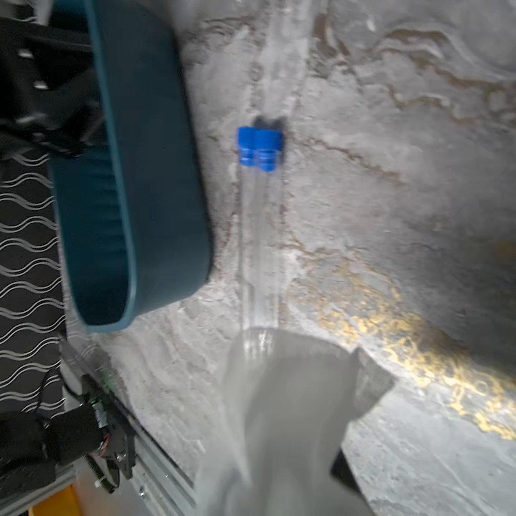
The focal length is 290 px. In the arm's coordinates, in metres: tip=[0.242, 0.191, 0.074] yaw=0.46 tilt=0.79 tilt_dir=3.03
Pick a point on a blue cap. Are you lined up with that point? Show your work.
Blue cap: pixel (267, 138)
Spot straight below the gripper: (373, 354)
Offset right in the picture ≈ -0.058 m
Offset up in the picture ≈ 0.104 m
Picture right, in the arm's axes = (cos(yaw), sin(yaw)) = (cos(0.46), sin(0.46)) = (0.896, 0.444)
Picture up, in the arm's axes = (-sin(yaw), cos(yaw)) = (-0.444, 0.896)
Move = offset right · picture right + offset up · picture up = -0.058 · (0.896, 0.444) + 0.104 · (-0.444, 0.896) = (-0.098, 0.067) m
Target = tip + move = (0.242, 0.191) + (-0.098, 0.067) = (0.144, 0.258) m
Distance to move = √((-0.098)² + 0.067²) = 0.119 m
Lined up (within 0.02 m)? 0.119 ≥ 0.02, so no
